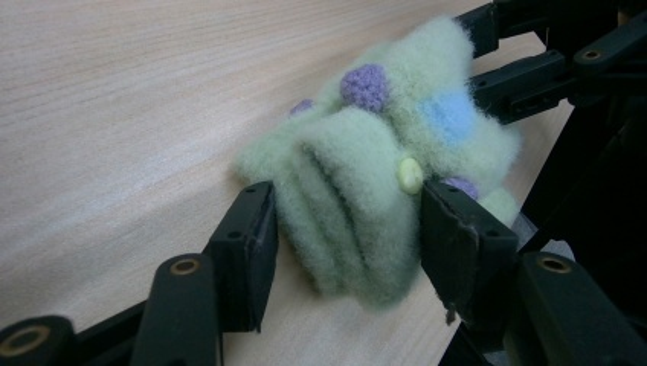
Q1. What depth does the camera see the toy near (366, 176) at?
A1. 10.0 cm

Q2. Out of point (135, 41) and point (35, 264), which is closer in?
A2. point (35, 264)

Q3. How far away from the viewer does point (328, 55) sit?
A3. 16.0 cm

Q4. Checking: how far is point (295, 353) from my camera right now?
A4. 10.1 cm

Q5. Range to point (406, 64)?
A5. 11.3 cm

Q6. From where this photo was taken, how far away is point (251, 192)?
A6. 8.8 cm

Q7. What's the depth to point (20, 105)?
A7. 8.8 cm

